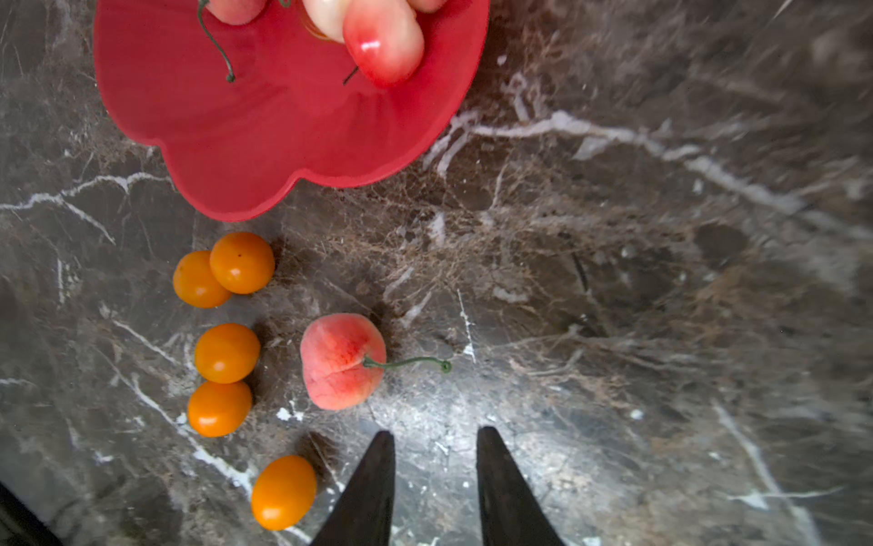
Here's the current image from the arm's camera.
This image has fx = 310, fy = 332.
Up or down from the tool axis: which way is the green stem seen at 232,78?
up
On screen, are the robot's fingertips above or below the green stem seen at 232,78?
below
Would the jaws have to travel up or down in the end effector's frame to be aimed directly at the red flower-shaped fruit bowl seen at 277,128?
up
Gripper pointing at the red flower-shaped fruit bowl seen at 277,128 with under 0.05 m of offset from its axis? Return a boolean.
false
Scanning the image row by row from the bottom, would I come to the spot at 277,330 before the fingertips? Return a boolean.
false
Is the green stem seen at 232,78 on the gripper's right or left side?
left
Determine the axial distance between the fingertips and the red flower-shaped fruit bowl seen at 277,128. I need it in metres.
about 0.120 m
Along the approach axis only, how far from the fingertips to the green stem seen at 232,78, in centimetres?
about 14.3 cm
